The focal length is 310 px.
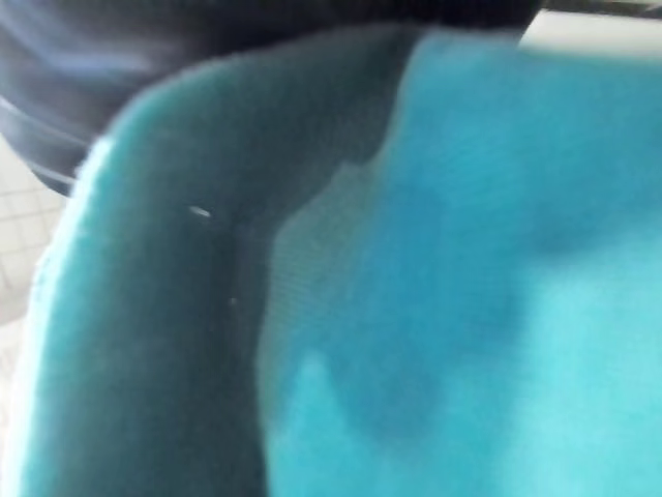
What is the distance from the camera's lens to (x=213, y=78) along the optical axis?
4.5 cm

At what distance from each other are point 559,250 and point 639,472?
32mm

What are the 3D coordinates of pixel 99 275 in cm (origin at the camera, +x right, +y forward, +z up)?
(-3.2, 4.4, -0.2)

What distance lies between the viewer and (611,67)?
0.04m

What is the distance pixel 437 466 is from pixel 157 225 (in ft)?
0.19

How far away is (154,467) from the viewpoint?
0.04 m

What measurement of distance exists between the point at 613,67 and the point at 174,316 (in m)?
0.07

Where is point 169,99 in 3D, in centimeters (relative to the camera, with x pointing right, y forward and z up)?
(-2.2, 4.4, 2.3)

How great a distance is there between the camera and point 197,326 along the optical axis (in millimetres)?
46

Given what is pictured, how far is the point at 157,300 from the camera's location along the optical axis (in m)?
0.05

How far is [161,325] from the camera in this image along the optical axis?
4.4 centimetres

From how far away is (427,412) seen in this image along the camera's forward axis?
0.163ft

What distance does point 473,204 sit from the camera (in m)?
0.05

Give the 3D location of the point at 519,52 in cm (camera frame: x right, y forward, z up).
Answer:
(3.1, 4.8, 3.2)

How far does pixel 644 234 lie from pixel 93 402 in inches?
3.02

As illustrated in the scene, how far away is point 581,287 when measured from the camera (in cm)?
4.7

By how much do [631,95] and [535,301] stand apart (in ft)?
0.11

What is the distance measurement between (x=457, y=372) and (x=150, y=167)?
0.06 m
